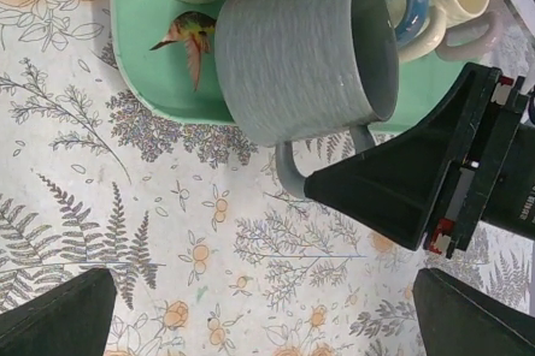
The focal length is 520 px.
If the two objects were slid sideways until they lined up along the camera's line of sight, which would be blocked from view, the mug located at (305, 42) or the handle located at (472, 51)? the handle
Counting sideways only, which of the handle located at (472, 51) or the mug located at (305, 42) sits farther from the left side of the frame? the handle
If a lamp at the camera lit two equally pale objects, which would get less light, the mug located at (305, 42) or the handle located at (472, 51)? the handle
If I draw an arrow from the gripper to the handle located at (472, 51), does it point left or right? right
